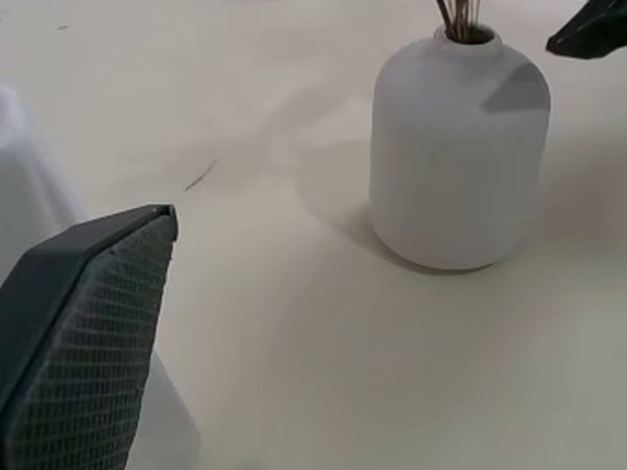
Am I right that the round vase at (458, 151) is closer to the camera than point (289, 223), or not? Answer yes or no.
yes
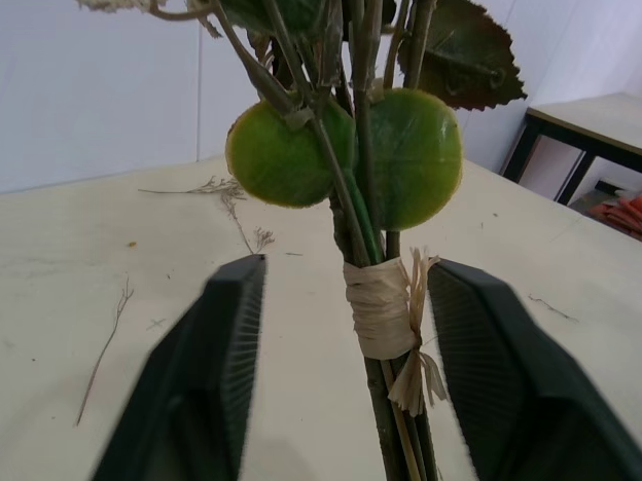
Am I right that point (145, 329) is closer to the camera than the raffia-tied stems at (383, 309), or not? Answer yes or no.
no
